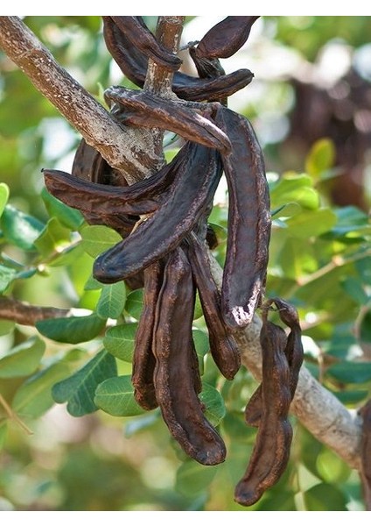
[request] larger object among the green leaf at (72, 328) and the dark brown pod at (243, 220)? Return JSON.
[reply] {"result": "dark brown pod"}
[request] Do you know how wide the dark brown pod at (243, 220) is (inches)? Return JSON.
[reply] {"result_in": 1.0}
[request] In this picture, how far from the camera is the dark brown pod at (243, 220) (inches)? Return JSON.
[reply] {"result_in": 34.3}
